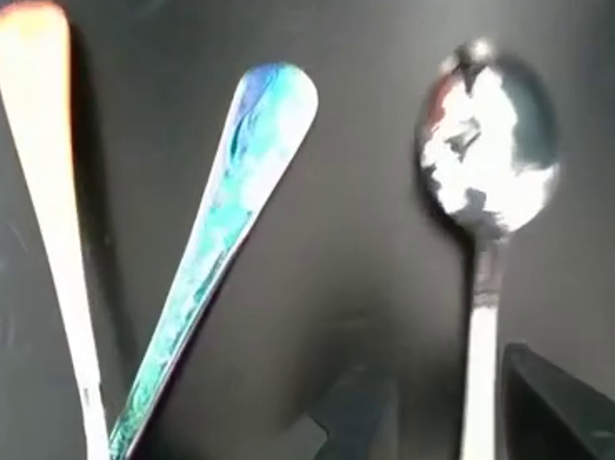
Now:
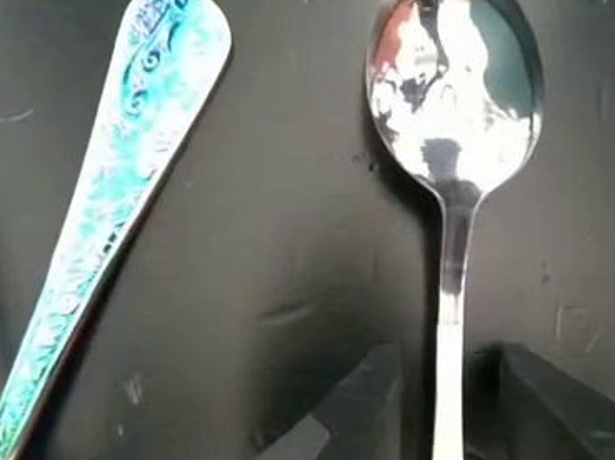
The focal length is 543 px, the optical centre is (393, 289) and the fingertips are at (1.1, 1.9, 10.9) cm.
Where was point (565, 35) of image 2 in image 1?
[580, 90]
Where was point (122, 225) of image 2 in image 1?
[230, 247]
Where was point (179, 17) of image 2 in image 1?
[278, 87]
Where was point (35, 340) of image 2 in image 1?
[163, 334]
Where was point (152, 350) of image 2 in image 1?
[246, 344]
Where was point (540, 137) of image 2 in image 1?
[560, 182]
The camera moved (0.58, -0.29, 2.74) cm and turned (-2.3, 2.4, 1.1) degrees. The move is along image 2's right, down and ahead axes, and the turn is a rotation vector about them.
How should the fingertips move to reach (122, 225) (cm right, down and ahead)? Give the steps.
Same point in image 1: (230, 247)
Lens distortion: small
Corrected for the turn = (230, 247) rotated by (2.3, -2.4, -1.1) degrees = (203, 228)
Shift in x = 203 − 122 = 81 px
Pixels from centre = 203 − 393 = -190 px
Depth = (focal length × move right − pixels from centre × move ahead) ÷ shift = (543 × 0.58 − (-190) × 2.74) ÷ 81 = (314.94 − (-520.6)) ÷ 81 = 835.54 ÷ 81 = 10.3 cm
Right of the camera = (x − centre x) × depth ÷ focal length = (122 − 393) × 10.3 ÷ 543 = -5.1 cm
Down from the camera = (y − centre y) × depth ÷ focal length = (225 − 289) × 10.3 ÷ 543 = -1.2 cm
From the fingertips = (right, down, depth) − fingertips = (-5.1, -1.2, 10.3) − (1.1, 1.9, 10.9) = (-6.2, -3.1, -0.6) cm
Would the fingertips close on that exact spot? no
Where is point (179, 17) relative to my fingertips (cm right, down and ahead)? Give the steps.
Same point in image 1: (278, 87)
Lens distortion: small
Corrected for the turn = (278, 87) rotated by (2.3, -2.4, -1.1) degrees = (248, 62)
Shift in x = 248 − 179 = 69 px
Pixels from centre = 248 − 393 = -145 px
Depth = (focal length × move right − pixels from centre × move ahead) ÷ shift = (543 × 0.58 − (-145) × 2.74) ÷ 69 = (314.94 − (-397.3)) ÷ 69 = 712.24 ÷ 69 = 10.3 cm
Right of the camera = (x − centre x) × depth ÷ focal length = (179 − 393) × 10.3 ÷ 543 = -4.1 cm
Down from the camera = (y − centre y) × depth ÷ focal length = (17 − 289) × 10.3 ÷ 543 = -5.2 cm
From the fingertips = (right, down, depth) − fingertips = (-4.1, -5.2, 10.3) − (1.1, 1.9, 10.9) = (-5.2, -7.1, -0.6) cm
Would the fingertips close on that exact spot? no
